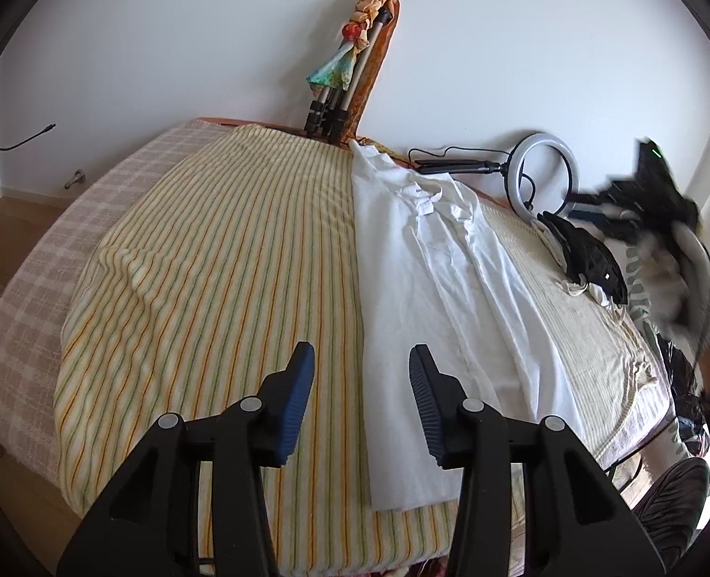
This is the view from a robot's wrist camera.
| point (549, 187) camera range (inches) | 23 |
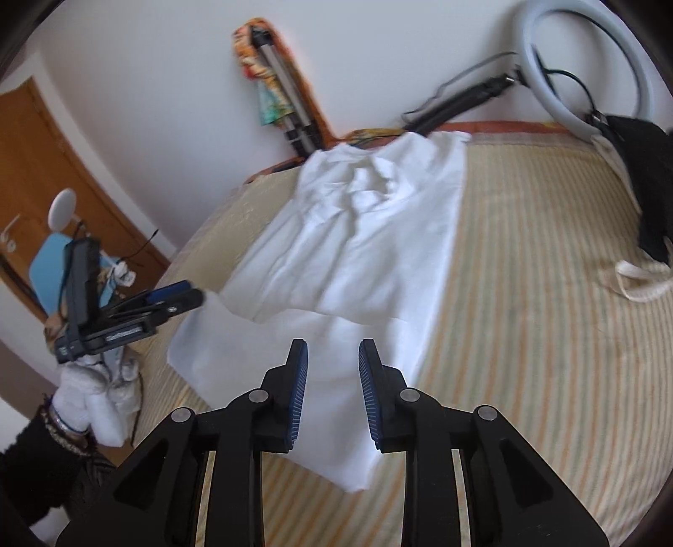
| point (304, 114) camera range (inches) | 16 |
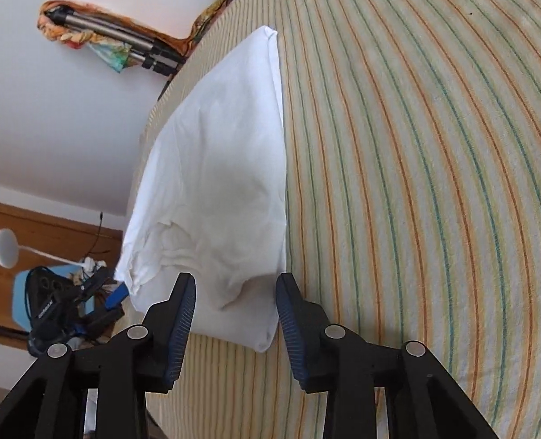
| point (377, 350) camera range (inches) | 3 |
